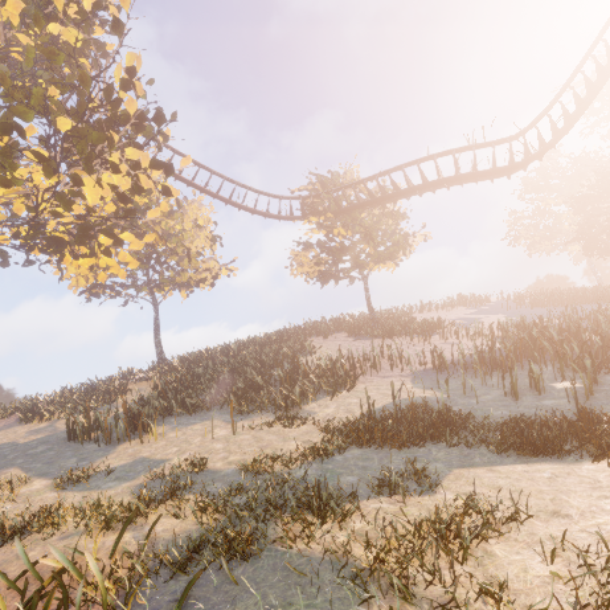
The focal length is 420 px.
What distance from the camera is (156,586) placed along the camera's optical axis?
211 inches

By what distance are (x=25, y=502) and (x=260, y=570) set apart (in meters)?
7.12

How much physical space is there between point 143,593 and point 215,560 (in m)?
0.97

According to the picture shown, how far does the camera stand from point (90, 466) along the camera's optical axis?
11718 millimetres

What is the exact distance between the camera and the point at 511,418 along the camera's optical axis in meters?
9.86

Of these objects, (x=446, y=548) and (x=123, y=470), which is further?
(x=123, y=470)

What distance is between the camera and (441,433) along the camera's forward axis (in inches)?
379

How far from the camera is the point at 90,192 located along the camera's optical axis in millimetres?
13836

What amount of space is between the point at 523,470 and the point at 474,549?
109 inches

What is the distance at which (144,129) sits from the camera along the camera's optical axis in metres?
13.4

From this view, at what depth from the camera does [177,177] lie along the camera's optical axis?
27.3 m

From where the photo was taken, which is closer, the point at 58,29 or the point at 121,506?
the point at 121,506

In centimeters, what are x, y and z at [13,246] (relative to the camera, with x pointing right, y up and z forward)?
(-1128, 224, 1617)

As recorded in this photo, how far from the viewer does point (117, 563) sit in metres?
5.79

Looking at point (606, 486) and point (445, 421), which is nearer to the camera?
point (606, 486)

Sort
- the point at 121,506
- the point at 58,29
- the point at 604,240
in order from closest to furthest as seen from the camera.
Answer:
1. the point at 121,506
2. the point at 58,29
3. the point at 604,240

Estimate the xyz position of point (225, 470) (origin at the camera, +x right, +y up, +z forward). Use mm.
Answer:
(-1866, -3869, 9788)

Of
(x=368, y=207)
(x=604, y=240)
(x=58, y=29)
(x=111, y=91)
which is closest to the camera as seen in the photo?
(x=111, y=91)

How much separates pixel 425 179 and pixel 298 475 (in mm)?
19366

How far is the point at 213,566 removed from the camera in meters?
5.66

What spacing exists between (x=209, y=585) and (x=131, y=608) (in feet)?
3.02

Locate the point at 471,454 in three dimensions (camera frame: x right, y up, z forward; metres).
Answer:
(3.34, -3.01, 8.54)

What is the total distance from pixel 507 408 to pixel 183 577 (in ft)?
29.7
